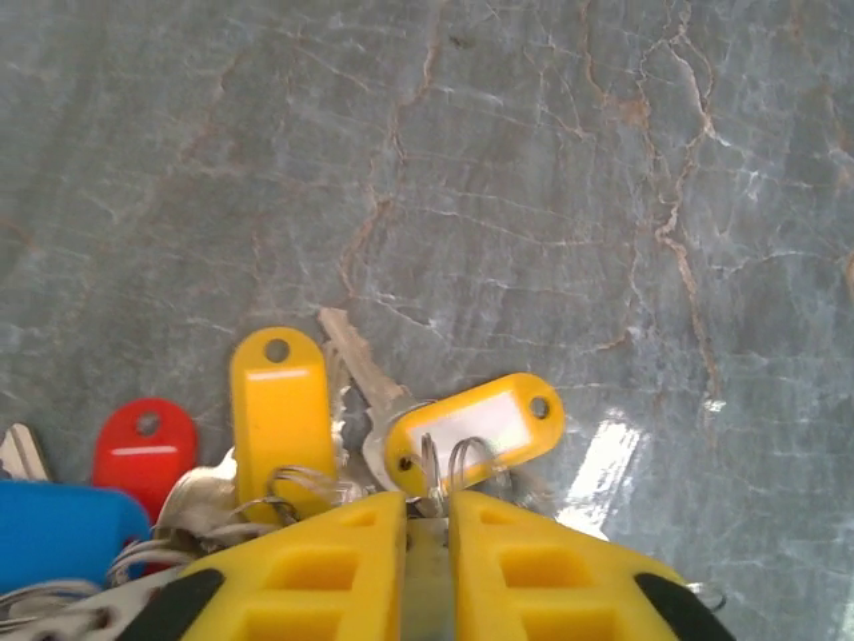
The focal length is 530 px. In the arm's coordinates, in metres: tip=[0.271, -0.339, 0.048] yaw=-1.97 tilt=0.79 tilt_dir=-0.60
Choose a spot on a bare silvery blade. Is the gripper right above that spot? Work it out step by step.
Bare silvery blade: pixel (359, 367)
Spot straight below the gripper: (406, 512)
Error right in the picture: about -0.011 m
Error up in the picture: about 0.036 m
Picture right, in the arm's axes = (cos(yaw), sin(yaw)) = (cos(-1.97), sin(-1.97)) = (-0.389, -0.921)
Picture up, in the arm's axes = (-sin(yaw), cos(yaw)) = (0.921, -0.389)
Move = error right * picture right + error up * picture up = -0.011 * (-0.389, -0.921) + 0.036 * (0.921, -0.389) = (0.037, -0.004) m
Target = tip + move = (0.271, -0.339) + (0.037, -0.004) = (0.308, -0.343) m
Distance to move = sqrt(0.037^2 + (-0.004)^2) = 0.037 m
Lined up (within 0.02 m)? 0.037 >= 0.02, so no
